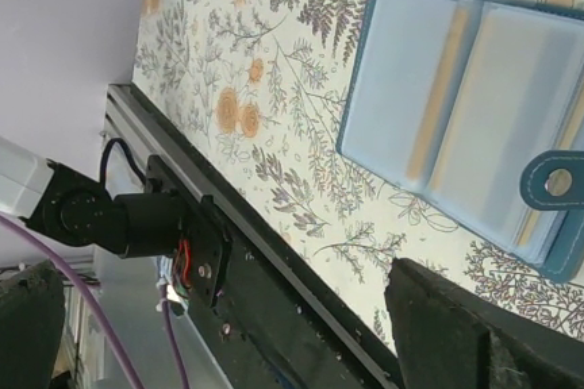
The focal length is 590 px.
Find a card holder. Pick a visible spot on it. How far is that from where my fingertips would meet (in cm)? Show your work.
Where the fingertips would meet: pixel (225, 269), depth ≈ 14.9 cm
Card holder: pixel (503, 101), depth ≈ 24.8 cm
Ahead = object depth − fingertip depth = 24.8 − 14.9 = 9.9 cm
Right of the fingertips ≈ 11.8 cm
Down from the fingertips ≈ -5.9 cm
Straight-line distance = √(ahead² + right² + down²) = √(9.9² + 11.8² + (-5.9)²) = 16.5 cm
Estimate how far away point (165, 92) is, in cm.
62.8
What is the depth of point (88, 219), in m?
0.509
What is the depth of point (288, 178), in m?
0.420
